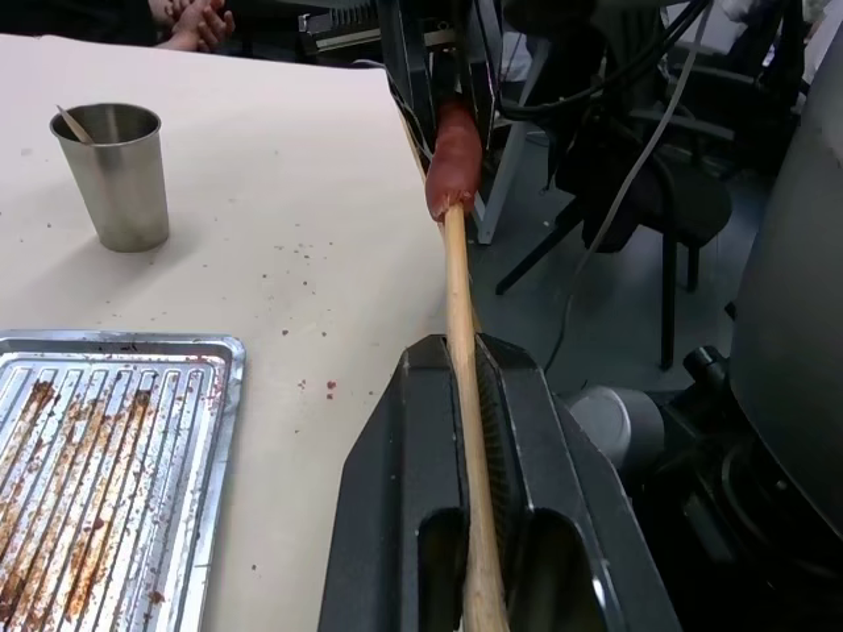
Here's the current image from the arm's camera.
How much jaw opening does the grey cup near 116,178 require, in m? Approximately 0.055 m.
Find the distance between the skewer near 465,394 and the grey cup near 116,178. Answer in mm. approx 332 mm
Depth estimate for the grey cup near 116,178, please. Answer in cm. Around 32.5 cm.
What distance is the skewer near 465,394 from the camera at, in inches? It's 3.2 in away.
